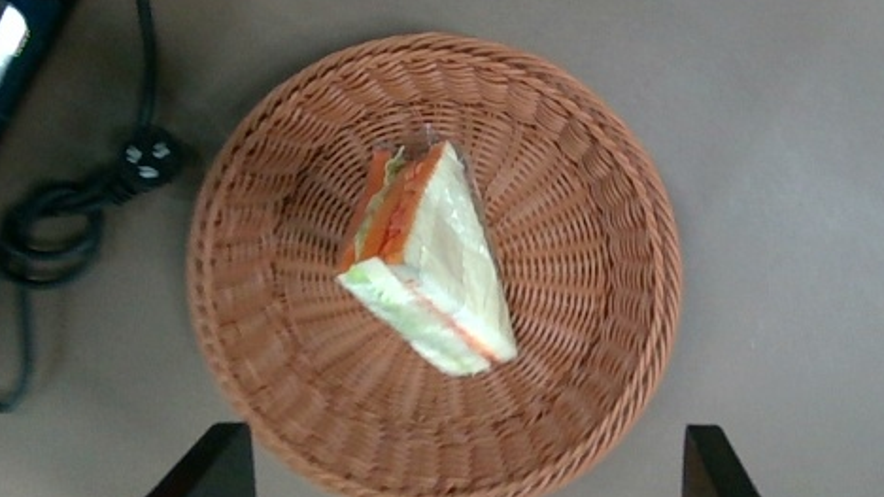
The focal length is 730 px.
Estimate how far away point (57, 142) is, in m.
0.474
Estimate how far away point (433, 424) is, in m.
0.488
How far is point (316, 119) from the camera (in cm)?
44.2
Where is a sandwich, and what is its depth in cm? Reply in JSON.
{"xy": [425, 267], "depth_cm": 36.2}
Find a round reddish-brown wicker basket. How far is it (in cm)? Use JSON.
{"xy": [588, 305], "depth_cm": 47.8}
